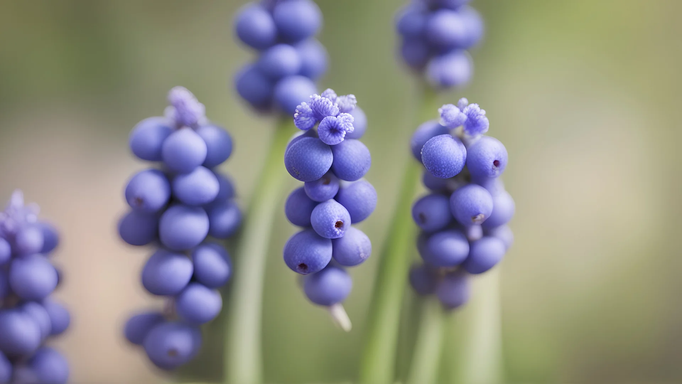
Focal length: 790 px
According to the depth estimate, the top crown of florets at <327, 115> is 89 mm from the camera.
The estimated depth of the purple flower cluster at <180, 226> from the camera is 99 mm.
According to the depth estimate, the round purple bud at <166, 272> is 100 mm from the camera.
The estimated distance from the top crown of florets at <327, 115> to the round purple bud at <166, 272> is 30 mm.
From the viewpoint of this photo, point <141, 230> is 102 mm away.
